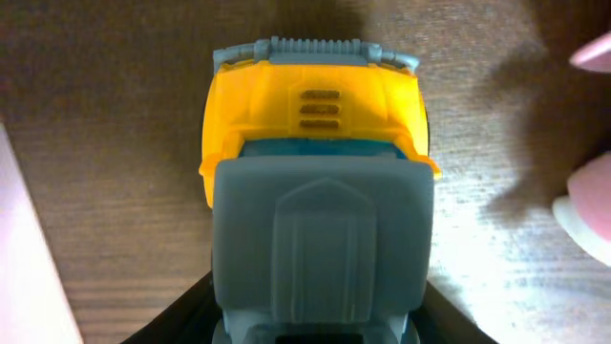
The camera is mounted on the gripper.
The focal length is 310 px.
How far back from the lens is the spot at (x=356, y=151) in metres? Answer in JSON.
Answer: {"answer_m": 0.077}
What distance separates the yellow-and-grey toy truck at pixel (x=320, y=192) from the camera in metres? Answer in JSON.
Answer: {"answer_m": 0.062}
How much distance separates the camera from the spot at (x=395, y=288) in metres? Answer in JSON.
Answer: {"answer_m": 0.066}
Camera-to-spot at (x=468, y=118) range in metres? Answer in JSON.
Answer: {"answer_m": 0.115}
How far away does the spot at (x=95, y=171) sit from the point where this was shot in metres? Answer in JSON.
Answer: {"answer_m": 0.125}
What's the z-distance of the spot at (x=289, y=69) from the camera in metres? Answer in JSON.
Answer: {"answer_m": 0.077}
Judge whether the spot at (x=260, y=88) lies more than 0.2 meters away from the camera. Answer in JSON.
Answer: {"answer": false}
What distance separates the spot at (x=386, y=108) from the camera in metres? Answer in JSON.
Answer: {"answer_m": 0.078}
